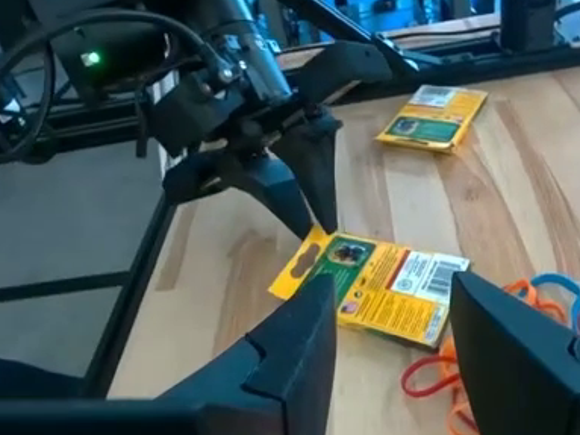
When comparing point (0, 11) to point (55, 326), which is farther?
point (0, 11)

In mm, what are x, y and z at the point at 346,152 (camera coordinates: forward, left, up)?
(453, -53, 60)

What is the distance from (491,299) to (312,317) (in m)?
0.033

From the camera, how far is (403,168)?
0.414m

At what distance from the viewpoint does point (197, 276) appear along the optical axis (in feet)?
1.232

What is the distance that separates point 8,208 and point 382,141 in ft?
7.030

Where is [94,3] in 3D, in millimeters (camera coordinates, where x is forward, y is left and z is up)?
(323, 120, 133)

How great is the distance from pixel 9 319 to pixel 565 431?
186.9 centimetres

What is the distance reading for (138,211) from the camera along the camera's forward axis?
6.424 feet

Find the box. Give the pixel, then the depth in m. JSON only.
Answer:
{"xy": [382, 275], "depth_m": 0.315}

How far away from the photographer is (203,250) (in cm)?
39.5

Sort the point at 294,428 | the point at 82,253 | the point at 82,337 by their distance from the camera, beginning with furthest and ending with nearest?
1. the point at 82,253
2. the point at 82,337
3. the point at 294,428

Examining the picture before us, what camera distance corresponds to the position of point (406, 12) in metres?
2.535

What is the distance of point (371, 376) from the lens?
27.6 centimetres

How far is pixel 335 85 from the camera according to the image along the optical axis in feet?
0.954

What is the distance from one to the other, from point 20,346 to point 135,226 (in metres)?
0.526

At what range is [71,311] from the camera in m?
1.627

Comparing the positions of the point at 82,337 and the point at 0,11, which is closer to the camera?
the point at 82,337
